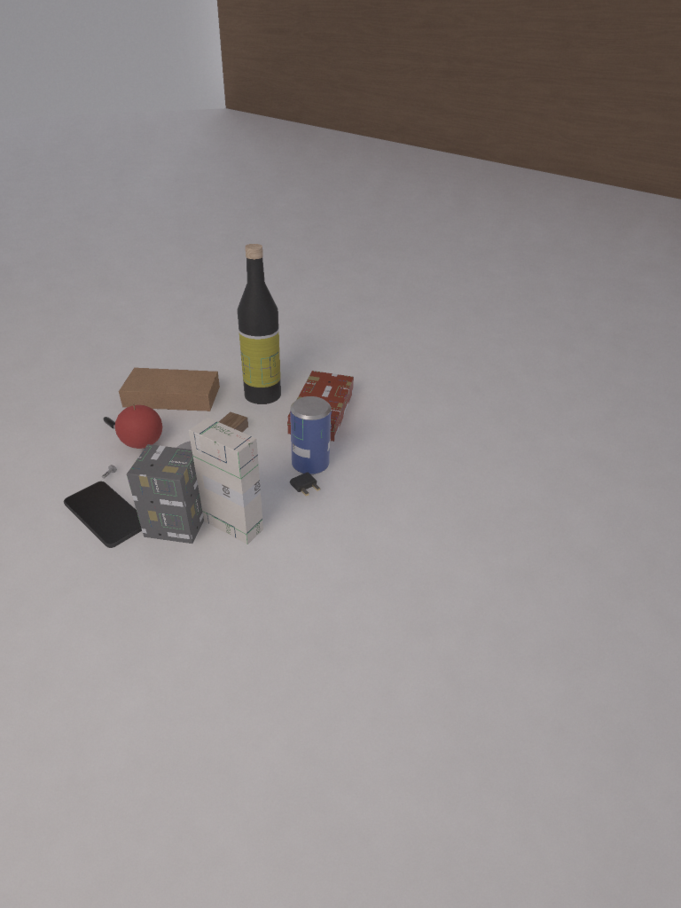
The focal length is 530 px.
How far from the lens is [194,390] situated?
1.03 m

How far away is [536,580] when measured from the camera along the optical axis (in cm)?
74.8

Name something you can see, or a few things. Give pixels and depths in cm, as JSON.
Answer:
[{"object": "phone", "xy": [105, 513], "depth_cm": 80.6}]

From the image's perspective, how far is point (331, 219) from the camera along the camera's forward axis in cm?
217.0

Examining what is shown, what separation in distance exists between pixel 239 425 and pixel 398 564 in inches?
16.02

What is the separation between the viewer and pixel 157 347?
1248mm

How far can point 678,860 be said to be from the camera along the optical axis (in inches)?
19.51

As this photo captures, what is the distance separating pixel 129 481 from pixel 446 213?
2083mm

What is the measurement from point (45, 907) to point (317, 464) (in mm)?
614

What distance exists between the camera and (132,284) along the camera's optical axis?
154.5cm

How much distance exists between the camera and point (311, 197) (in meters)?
2.45

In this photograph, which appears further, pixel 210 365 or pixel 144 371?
pixel 210 365

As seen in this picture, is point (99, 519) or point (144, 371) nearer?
point (99, 519)

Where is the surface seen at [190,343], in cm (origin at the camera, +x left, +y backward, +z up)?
(36.1, -126.8, 26.5)

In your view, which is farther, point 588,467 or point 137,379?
point 137,379

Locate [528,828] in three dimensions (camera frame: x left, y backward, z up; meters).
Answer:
(-0.182, -0.511, -0.362)

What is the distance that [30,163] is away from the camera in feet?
9.14

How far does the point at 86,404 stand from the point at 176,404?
0.18m
